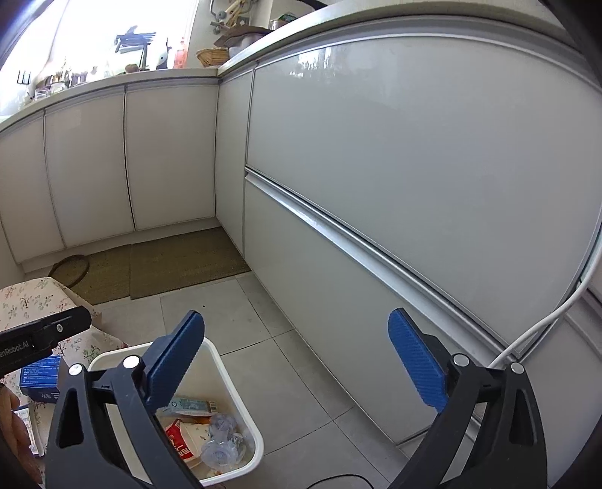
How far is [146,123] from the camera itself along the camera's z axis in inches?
26.60

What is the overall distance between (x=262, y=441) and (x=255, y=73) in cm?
75.4

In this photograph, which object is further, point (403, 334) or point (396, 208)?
point (396, 208)

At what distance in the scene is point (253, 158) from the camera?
0.58 meters

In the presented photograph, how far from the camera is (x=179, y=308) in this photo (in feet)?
2.20

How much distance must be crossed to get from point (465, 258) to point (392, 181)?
0.414 ft

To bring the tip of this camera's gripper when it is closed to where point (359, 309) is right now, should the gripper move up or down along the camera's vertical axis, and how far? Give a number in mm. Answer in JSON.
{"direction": "down", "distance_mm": 59}

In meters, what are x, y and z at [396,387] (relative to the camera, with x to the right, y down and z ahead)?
(0.160, 0.222, 0.298)

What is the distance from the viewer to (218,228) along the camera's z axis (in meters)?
1.13

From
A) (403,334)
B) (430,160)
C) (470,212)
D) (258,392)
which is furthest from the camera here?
(258,392)

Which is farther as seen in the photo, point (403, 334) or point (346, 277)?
point (346, 277)

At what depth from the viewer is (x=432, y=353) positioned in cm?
7.1

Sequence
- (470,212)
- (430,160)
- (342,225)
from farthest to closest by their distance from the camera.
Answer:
(342,225), (430,160), (470,212)

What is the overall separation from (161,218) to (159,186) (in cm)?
15.1

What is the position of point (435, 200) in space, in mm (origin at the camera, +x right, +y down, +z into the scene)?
(151, -52, 214)

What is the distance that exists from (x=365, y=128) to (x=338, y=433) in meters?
0.60

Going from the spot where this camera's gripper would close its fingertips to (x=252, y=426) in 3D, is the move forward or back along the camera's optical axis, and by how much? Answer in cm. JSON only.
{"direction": "forward", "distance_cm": 8.0}

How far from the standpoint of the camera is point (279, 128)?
1.462 ft

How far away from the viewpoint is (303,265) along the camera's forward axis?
469 millimetres

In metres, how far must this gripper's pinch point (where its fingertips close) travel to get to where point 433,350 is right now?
0.08

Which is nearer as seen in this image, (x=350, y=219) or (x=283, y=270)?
(x=350, y=219)

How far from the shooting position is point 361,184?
0.991ft

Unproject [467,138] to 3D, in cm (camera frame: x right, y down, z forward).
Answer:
(16.9, -10.9, 16.2)

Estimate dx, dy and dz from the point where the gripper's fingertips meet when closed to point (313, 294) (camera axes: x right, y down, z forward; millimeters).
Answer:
(33, 56, 331)

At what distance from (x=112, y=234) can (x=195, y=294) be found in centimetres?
53.8

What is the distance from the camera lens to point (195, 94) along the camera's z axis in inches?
28.40

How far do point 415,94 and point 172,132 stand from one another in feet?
2.96
